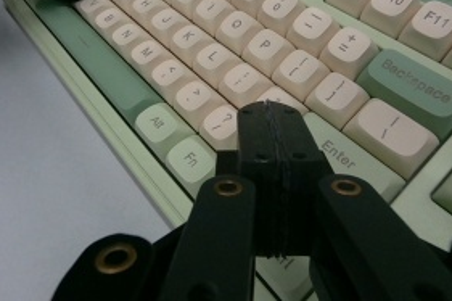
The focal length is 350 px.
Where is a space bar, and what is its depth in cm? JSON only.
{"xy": [124, 87], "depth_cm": 15.9}
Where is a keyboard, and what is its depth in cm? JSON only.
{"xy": [226, 18], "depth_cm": 16.4}
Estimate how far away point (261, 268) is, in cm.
9.5
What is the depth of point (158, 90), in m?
0.156
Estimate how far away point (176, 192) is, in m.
0.132
